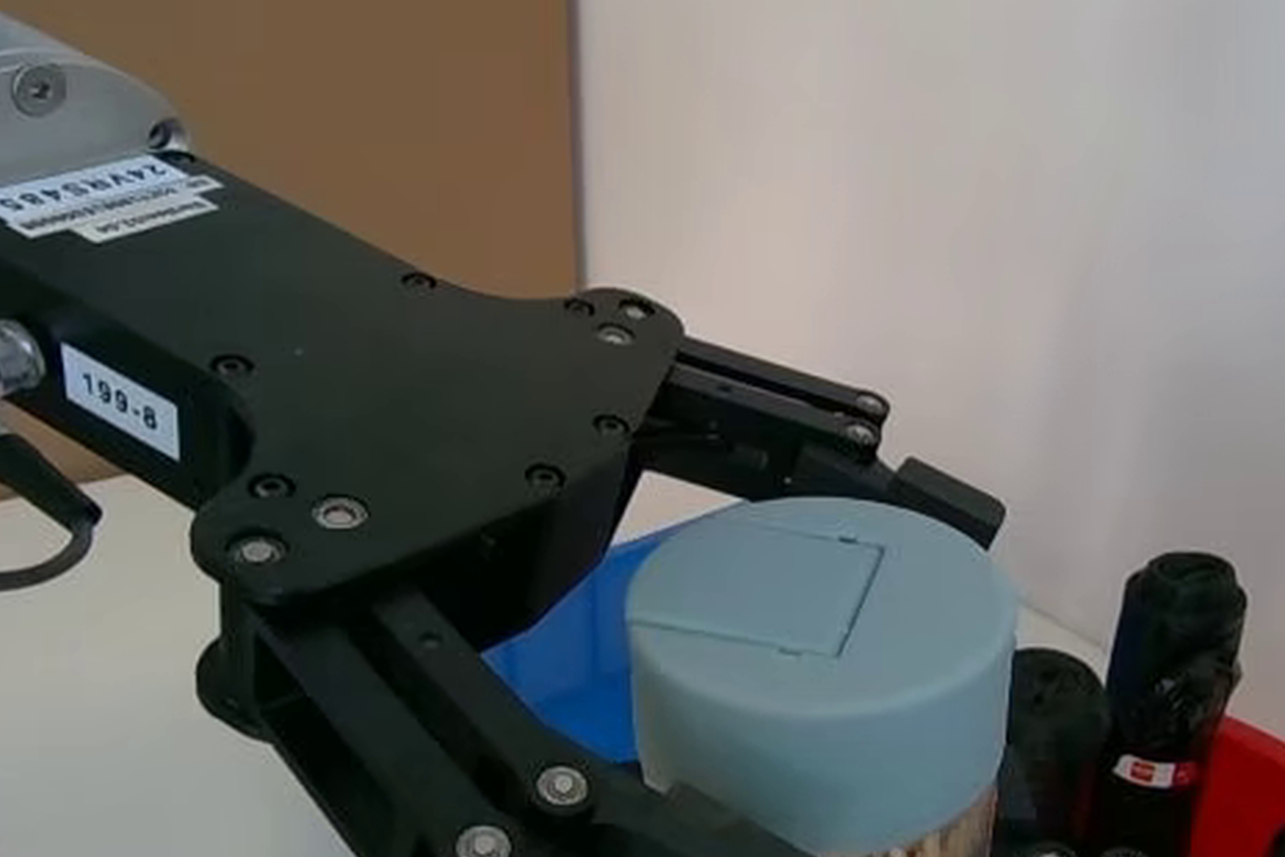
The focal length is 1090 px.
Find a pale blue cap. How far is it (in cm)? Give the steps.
Location: (822, 645)
Opposite edges: (634, 677), (1007, 677)
Size in the image = 1007 − 634 = 373 px
Real size ≈ 4.3 cm
Depth = focal length × real size ÷ size in the image = 1090 × 4.3 ÷ 373 = 12.6 cm
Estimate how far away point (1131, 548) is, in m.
0.570
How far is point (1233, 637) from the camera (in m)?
0.354
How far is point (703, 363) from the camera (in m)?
0.183
